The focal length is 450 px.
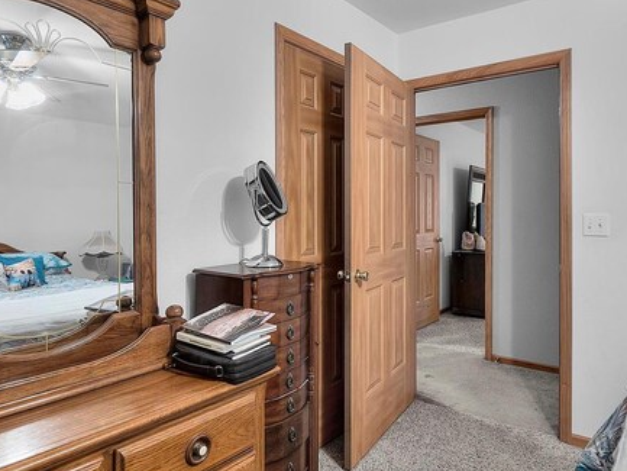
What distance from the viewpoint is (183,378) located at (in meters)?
1.41

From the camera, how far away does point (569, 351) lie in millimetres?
2431

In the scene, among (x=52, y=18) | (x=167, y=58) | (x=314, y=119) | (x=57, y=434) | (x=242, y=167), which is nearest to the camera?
(x=57, y=434)

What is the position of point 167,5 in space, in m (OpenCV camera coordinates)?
(-0.48, -0.77, 1.51)

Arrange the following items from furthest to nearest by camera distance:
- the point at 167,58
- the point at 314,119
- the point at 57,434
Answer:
the point at 314,119 > the point at 167,58 > the point at 57,434

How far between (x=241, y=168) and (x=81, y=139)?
2.31 feet

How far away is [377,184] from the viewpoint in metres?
2.42

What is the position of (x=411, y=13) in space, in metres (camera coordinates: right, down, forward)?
(0.62, -1.39, 2.73)

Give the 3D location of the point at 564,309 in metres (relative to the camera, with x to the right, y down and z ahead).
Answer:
(1.40, 0.41, 2.44)

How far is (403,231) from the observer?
2.82 metres

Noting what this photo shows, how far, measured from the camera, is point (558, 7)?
7.86 ft

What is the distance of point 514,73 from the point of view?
8.47 feet

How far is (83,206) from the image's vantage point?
4.74ft

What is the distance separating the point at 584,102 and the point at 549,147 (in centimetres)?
131

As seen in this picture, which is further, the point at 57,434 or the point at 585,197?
the point at 585,197

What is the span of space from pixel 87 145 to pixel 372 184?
4.49 feet

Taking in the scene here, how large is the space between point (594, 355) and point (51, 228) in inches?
101

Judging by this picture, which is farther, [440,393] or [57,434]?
[440,393]

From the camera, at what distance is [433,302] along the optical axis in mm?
5142

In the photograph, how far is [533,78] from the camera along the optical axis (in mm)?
3594

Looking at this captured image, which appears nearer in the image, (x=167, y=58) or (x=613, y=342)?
(x=167, y=58)

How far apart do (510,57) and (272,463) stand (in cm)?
246

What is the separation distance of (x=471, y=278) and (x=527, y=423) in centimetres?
276
